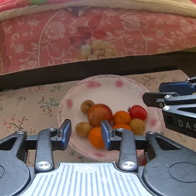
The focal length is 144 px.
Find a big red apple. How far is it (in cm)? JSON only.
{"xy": [99, 114], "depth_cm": 22.3}
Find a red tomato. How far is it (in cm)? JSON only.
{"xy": [138, 112], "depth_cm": 23.3}
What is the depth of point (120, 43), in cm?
29.7
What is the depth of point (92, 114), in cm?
22.5
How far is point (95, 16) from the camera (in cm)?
26.9
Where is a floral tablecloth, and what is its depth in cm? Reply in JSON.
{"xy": [10, 106], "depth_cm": 29.1}
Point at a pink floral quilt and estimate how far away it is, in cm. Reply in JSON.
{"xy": [87, 37], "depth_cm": 28.6}
